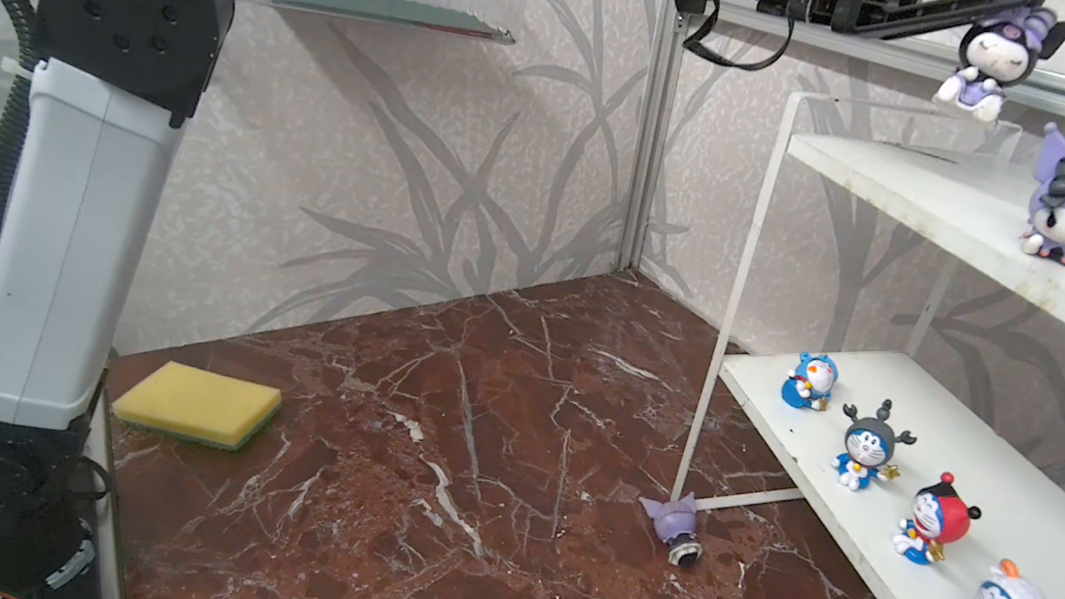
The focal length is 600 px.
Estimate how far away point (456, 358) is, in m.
0.715
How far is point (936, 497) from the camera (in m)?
0.333
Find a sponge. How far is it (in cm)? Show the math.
Location: (187, 402)
Edge pixels: (131, 388), (264, 423)
Size in the image = √((264 - 131)² + (423 - 388)²) = 138 px
Physical size ≈ 12.7 cm
Distance from the camera = focal length × physical size / size in the image = 600 × 12.7 / 138 = 55.2 cm
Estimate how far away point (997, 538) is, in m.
0.375
